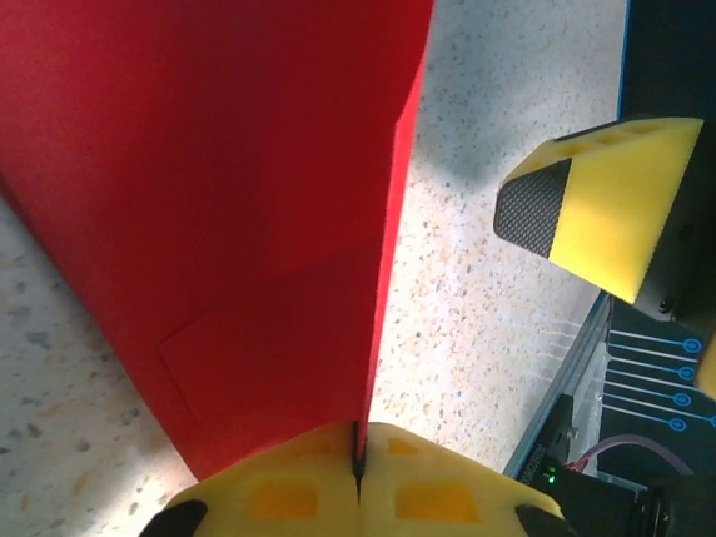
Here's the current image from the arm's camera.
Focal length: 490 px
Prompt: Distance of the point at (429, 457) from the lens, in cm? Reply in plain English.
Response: That's 7.4 centimeters.

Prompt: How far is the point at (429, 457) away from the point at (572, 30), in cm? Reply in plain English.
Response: Looks like 30.3 centimeters.

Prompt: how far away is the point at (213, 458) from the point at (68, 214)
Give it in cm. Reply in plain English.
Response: It's about 5.6 centimeters.

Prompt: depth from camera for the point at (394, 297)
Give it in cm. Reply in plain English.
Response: Roughly 16.1 centimeters from the viewpoint.

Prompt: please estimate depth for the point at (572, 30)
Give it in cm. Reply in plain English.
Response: Maybe 29.4 centimeters.

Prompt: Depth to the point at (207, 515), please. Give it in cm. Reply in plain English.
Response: Roughly 5.9 centimeters from the viewpoint.

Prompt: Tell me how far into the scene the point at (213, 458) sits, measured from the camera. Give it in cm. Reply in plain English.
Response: 9.9 centimeters, roughly.

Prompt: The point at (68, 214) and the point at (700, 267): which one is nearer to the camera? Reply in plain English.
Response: It looks like the point at (68, 214) is nearer.

